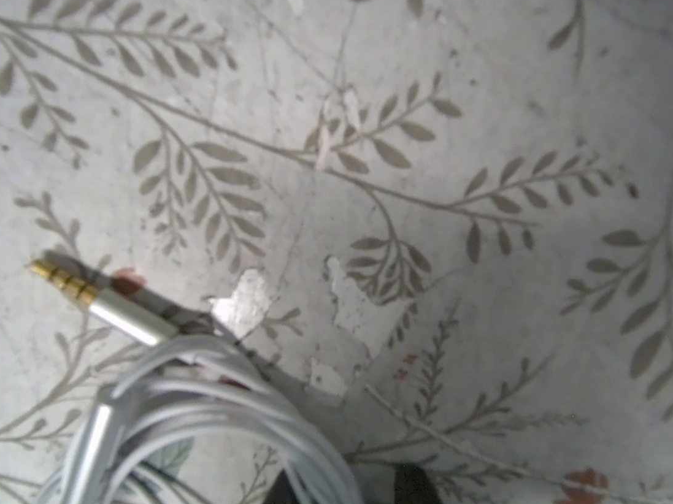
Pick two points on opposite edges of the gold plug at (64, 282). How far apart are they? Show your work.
Actual size ≈ 1.4 cm
Edges: (30, 264), (95, 298)
Size in the image = √((95 - 30)² + (298 - 264)²) = 73 px
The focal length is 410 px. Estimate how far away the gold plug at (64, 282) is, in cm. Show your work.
Depth = focal length × actual size / size in the image = 410 × 1.4 / 73 = 7.9 cm
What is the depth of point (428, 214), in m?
0.08
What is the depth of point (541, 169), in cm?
7.9
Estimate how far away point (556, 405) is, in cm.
9.1
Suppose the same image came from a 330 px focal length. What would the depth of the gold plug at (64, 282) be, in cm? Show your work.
Depth = focal length × actual size / size in the image = 330 × 1.4 / 73 = 6.3 cm
